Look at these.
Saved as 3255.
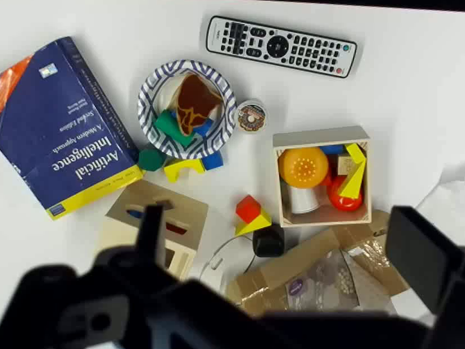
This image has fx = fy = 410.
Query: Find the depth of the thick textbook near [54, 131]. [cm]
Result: approximately 62.1 centimeters
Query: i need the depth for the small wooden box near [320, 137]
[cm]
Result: approximately 61.6 centimeters
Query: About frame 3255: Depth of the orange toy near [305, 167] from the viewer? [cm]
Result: approximately 61.8 centimeters
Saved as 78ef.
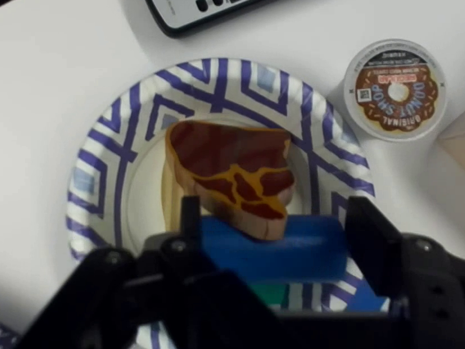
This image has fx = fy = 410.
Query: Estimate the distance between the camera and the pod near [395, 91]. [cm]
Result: approximately 20.7 centimeters
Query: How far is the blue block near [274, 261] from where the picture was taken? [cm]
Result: approximately 16.5 centimeters
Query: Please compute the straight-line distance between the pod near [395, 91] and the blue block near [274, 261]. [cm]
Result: approximately 10.6 centimeters
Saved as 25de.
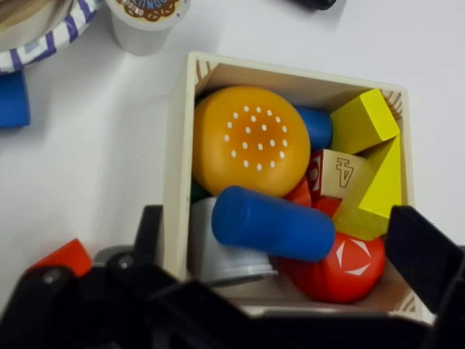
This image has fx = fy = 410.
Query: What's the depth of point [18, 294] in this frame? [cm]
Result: approximately 9.6 centimeters
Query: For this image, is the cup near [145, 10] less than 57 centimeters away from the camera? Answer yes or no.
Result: yes
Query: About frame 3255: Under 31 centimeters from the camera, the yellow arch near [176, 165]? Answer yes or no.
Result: no
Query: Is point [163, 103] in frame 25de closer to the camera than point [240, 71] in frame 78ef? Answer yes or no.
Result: no
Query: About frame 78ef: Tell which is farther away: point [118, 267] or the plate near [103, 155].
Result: the plate near [103, 155]
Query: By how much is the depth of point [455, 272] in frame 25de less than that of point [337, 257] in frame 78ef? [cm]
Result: 4.7 centimeters
